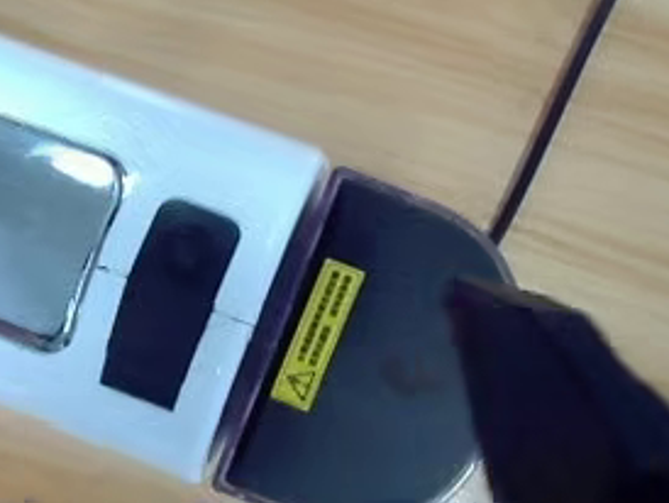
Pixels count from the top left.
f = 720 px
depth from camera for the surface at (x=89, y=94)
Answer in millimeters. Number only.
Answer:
183
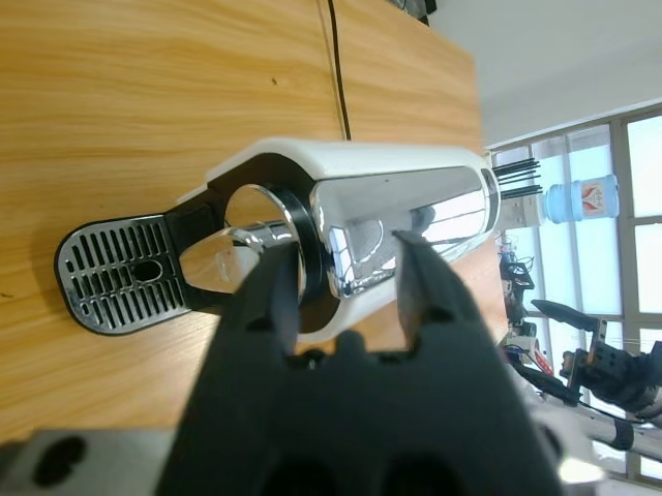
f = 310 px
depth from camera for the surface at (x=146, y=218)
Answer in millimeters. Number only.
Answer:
240
